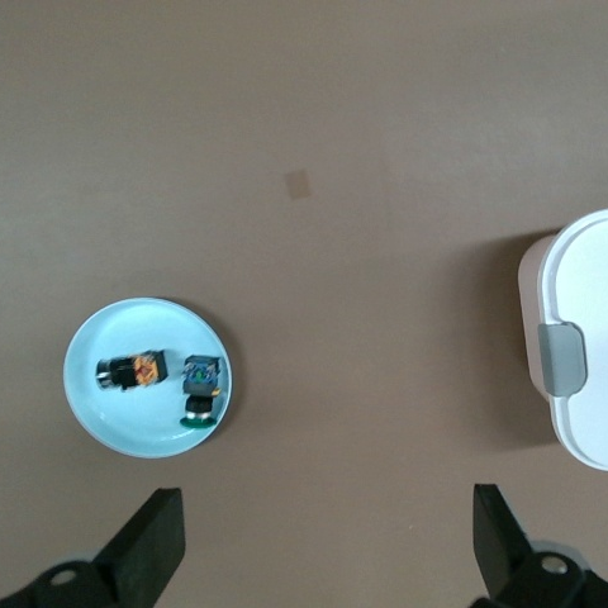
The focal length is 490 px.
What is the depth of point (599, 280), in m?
0.42
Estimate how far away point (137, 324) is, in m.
0.56
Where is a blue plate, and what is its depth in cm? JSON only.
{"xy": [137, 421], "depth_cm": 57.6}
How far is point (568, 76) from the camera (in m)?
0.54
